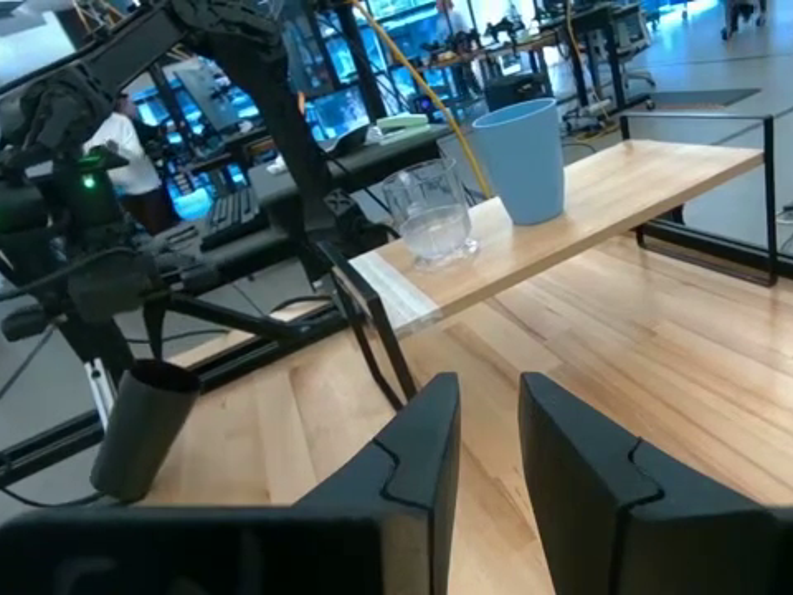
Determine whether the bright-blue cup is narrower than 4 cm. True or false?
False

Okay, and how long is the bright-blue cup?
11.5 cm

